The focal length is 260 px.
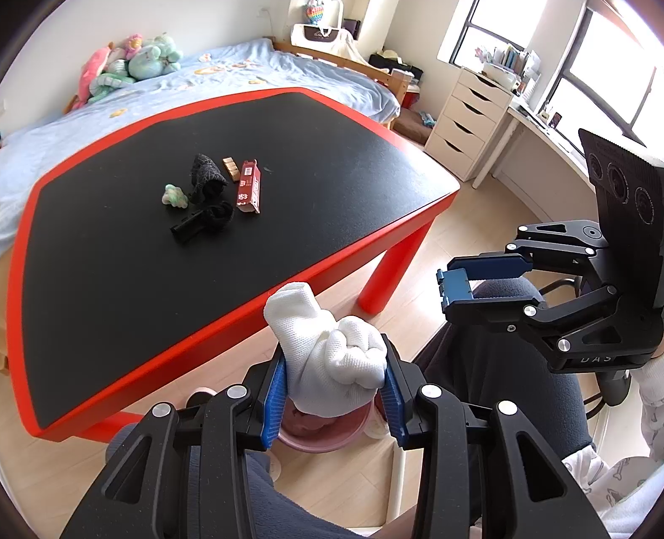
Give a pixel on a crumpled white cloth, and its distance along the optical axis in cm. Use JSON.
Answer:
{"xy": [334, 361], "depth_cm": 8.8}

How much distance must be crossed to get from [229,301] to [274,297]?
12.3 cm

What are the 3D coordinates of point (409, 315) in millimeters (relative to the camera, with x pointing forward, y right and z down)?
(786, 246, 146)

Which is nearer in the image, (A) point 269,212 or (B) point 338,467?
(A) point 269,212

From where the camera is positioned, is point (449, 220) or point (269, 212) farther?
point (449, 220)

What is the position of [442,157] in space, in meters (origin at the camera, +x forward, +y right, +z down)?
(1.440, 0.704, -0.726)

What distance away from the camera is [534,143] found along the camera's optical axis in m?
1.276

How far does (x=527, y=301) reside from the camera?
4.18 inches

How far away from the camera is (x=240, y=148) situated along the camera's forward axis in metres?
0.341

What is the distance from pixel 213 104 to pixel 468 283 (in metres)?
0.586

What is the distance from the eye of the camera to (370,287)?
0.697m

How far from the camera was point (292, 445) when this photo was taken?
34.8cm

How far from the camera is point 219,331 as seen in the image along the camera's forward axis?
19.2 cm

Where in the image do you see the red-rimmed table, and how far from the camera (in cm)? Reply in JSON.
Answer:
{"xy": [246, 285], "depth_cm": 21.8}

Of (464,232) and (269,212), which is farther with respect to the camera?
(464,232)

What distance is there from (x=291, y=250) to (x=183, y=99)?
75.7 centimetres

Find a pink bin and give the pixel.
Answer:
[323,432]

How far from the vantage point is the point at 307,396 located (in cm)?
9.6

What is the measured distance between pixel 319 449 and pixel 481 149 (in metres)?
1.596

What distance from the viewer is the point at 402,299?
81.6cm
